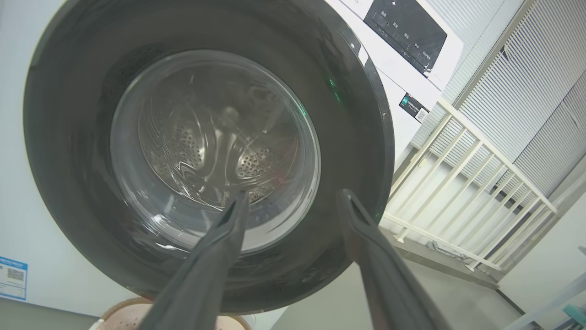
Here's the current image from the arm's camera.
From the camera's viewpoint, the closer of the spot at pixel (212,189) and the spot at pixel (501,302) is the spot at pixel (212,189).
From the lens, the spot at pixel (514,77) is about 146 centimetres away.
In the comparison between the spot at pixel (524,26) and the spot at pixel (154,230), the closer to the camera is the spot at pixel (154,230).
In this image, the depth of the spot at pixel (470,110) is roughly 150 centimetres.
